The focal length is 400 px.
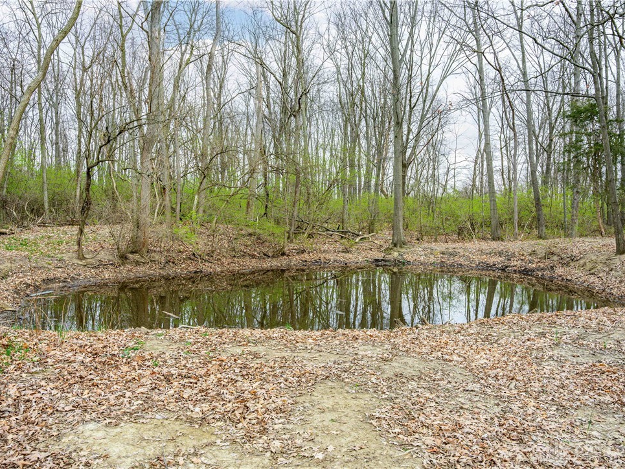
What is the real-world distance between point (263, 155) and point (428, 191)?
1321 centimetres

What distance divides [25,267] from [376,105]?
2143cm

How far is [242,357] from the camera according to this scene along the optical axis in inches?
212

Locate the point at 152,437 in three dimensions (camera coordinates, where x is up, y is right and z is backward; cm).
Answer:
(-173, -137, -342)

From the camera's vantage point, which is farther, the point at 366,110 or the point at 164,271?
the point at 366,110

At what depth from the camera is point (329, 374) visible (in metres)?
4.96

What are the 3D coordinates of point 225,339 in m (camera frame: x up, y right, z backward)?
(-1.65, -1.37, -6.35)

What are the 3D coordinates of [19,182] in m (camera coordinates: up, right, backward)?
(2.34, -13.19, -17.97)

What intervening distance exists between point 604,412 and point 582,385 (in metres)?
0.68

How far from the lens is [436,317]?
9853 mm

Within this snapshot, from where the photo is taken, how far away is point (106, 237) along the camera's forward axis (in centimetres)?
1545

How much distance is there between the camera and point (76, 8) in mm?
5314

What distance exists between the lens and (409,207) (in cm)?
2370

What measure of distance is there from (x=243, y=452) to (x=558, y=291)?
12.0 metres

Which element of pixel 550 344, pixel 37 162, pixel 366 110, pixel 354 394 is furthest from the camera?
pixel 366 110

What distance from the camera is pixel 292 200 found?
17.6 meters

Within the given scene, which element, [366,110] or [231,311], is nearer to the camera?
[231,311]

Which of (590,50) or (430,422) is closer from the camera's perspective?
(430,422)

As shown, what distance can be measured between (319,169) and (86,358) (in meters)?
13.5

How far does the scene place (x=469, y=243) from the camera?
21.3 m

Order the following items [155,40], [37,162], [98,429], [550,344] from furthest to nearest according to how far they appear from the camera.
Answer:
1. [37,162]
2. [155,40]
3. [550,344]
4. [98,429]

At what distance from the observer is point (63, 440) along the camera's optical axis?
10.7ft

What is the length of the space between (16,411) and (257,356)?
8.77 ft
